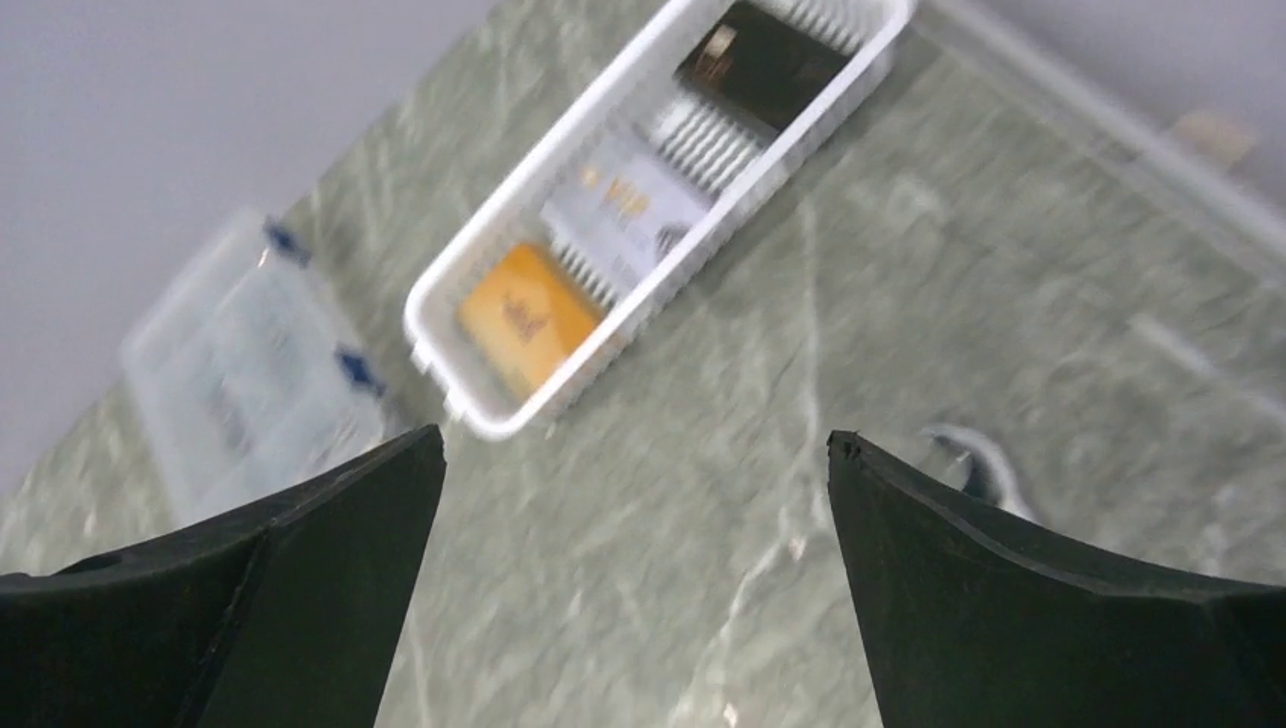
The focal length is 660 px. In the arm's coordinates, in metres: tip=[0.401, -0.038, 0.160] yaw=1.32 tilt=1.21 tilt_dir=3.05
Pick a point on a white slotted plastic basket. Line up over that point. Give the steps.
White slotted plastic basket: pixel (631, 99)
Spot straight below the gripper: (787, 503)
Error right in the image: about -0.062 m
Error up in the image: about 0.205 m
Image right, in the arm's axes = (cos(yaw), sin(yaw)) = (cos(1.32), sin(1.32)) = (0.248, 0.969)
Image up, in the arm's axes = (-sin(yaw), cos(yaw)) = (-0.969, 0.248)
Move = error right * image right + error up * image up = -0.062 * (0.248, 0.969) + 0.205 * (-0.969, 0.248) = (-0.214, -0.009) m
New position = tip + move = (0.401, -0.038) + (-0.214, -0.009) = (0.187, -0.047) m
Distance to move = sqrt((-0.214)^2 + (-0.009)^2) = 0.214 m
Lined up to begin with (within 0.02 m)? 0.214 >= 0.02, so no
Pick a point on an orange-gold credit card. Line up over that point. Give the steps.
Orange-gold credit card: pixel (528, 317)
Spot straight below the gripper: (787, 503)
Error right in the image: about -0.123 m
Error up in the image: about 0.096 m
Image right, in the arm's axes = (cos(yaw), sin(yaw)) = (cos(1.32), sin(1.32)) = (0.248, 0.969)
Image up, in the arm's axes = (-sin(yaw), cos(yaw)) = (-0.969, 0.248)
Move = error right * image right + error up * image up = -0.123 * (0.248, 0.969) + 0.096 * (-0.969, 0.248) = (-0.124, -0.095) m
New position = tip + move = (0.401, -0.038) + (-0.124, -0.095) = (0.277, -0.133) m
Distance to move = sqrt((-0.124)^2 + (-0.095)^2) = 0.156 m
Lined up to begin with (within 0.02 m)? 0.156 >= 0.02, so no
